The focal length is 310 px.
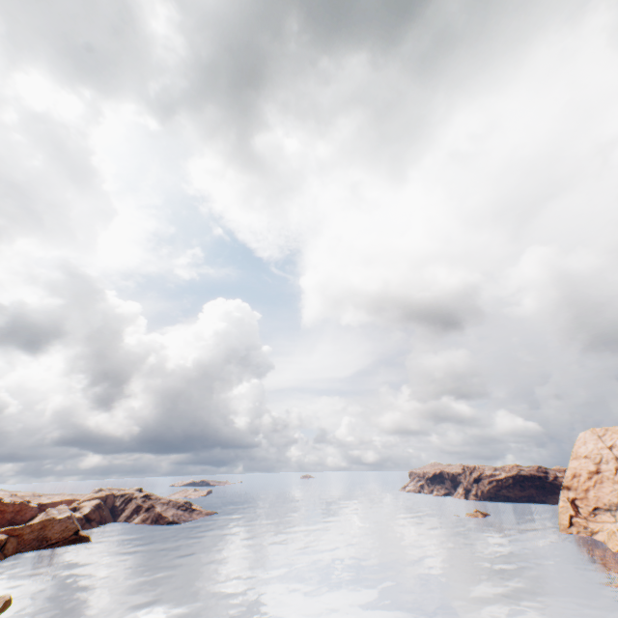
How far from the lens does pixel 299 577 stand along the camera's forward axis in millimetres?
59688

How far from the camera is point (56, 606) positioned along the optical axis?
50125 millimetres

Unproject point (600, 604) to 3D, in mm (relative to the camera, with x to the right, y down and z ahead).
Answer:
(43841, 44568, 46531)

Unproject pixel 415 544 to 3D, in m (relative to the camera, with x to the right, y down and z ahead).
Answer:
(27.60, 60.83, 79.94)

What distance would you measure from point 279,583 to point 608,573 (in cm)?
6205

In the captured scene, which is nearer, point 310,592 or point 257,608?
point 257,608

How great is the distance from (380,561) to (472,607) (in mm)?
24988

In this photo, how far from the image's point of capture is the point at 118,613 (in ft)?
156

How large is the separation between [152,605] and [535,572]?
69750mm

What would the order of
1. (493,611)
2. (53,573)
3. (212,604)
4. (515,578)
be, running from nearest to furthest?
(493,611)
(212,604)
(515,578)
(53,573)

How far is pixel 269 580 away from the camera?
58688 millimetres

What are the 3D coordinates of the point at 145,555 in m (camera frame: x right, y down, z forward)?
(-40.22, 60.63, 75.94)

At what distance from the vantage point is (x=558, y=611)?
147 ft

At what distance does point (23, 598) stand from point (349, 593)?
56.4 m

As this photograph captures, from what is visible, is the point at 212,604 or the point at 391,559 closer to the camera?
the point at 212,604

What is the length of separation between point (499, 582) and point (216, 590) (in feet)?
166

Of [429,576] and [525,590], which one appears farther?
[429,576]

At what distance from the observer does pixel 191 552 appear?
77.3 meters

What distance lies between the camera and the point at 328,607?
47.7 meters

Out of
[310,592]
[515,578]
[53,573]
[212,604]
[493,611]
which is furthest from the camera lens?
[53,573]

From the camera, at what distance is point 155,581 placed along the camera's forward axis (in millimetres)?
59562

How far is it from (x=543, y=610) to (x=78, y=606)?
7183 cm

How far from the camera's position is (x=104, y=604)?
5044cm
